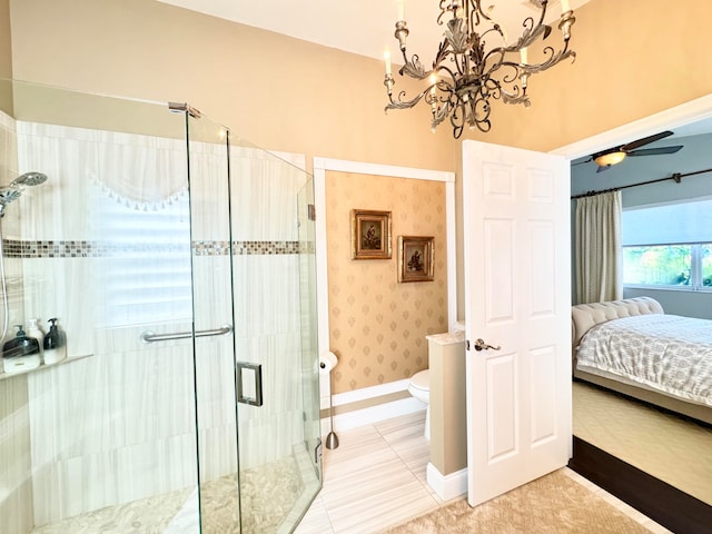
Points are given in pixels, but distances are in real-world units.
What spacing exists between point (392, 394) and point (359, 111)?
2.45m

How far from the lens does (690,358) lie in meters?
2.34

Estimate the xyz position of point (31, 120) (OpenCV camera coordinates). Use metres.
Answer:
(-1.68, -0.76, 1.53)

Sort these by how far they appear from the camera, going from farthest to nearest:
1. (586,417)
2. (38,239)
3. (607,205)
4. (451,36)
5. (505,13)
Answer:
(607,205), (586,417), (505,13), (38,239), (451,36)

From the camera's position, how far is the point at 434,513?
162 cm

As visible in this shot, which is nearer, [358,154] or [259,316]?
[259,316]

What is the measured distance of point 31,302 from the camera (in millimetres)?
1530

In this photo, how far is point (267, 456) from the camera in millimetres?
1880

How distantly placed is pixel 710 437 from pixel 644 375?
51cm

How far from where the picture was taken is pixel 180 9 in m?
1.98

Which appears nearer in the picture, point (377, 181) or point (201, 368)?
point (201, 368)

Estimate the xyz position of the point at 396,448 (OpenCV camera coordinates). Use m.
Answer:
(0.30, 1.35, 2.19)

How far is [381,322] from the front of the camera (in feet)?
8.45

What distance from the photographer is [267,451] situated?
1.89m

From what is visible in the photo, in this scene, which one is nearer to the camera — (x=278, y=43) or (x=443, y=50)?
(x=443, y=50)

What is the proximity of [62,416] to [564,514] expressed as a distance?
2752mm

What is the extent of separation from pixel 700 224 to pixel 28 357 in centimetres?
713

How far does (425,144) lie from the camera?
273cm

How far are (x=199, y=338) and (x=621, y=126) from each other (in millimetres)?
2694

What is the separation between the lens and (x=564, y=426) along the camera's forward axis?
195 centimetres

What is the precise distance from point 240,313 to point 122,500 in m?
1.23

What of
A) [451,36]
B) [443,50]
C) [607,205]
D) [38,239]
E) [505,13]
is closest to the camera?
[451,36]

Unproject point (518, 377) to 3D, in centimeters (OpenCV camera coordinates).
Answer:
(98, 67, 178)
